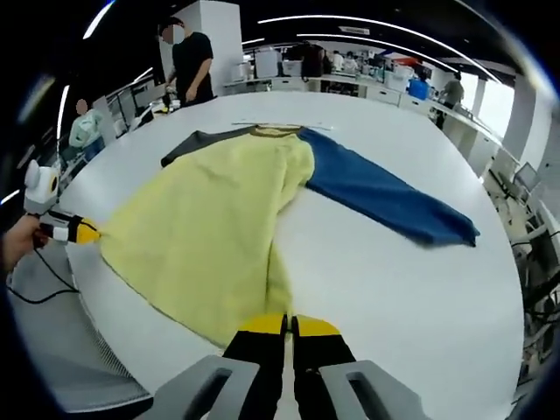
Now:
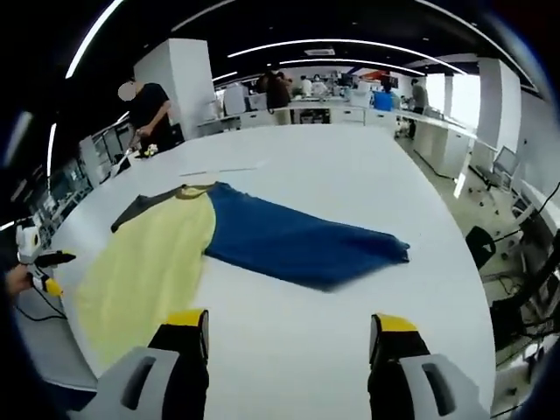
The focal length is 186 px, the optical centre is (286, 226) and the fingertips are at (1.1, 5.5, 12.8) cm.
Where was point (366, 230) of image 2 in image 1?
[450, 208]
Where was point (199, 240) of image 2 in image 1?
[297, 173]
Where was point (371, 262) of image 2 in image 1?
[452, 236]
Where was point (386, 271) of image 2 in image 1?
[459, 249]
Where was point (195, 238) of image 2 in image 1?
[292, 172]
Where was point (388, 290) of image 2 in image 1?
[466, 265]
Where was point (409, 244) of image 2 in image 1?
[479, 232]
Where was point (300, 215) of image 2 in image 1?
[393, 177]
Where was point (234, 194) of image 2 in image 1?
[327, 141]
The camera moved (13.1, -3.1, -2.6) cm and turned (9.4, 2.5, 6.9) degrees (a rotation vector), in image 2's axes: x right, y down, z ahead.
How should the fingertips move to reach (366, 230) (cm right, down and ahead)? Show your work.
Same point in image 1: (450, 208)
Lens distortion: too large to triangulate
Estimated depth: about 23.3 cm
Right of the camera: about 10.7 cm
Down from the camera: about 0.6 cm
From the fingertips = (right, down, depth) - fingertips = (10.7, 0.6, 23.3) - (1.1, 5.5, 12.8) = (9.6, -4.9, 10.5) cm
Would the fingertips close on that exact spot? no
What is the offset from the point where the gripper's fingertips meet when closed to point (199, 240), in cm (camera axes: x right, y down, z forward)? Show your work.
Same point in image 1: (297, 173)
Lens distortion: too large to triangulate
Estimated depth: about 25.0 cm
Right of the camera: about -12.8 cm
Down from the camera: about 2.0 cm
From the fingertips = (right, down, depth) - fingertips = (-12.8, 2.0, 25.0) - (1.1, 5.5, 12.8) = (-13.9, -3.5, 12.2) cm
Would the fingertips close on that exact spot? no
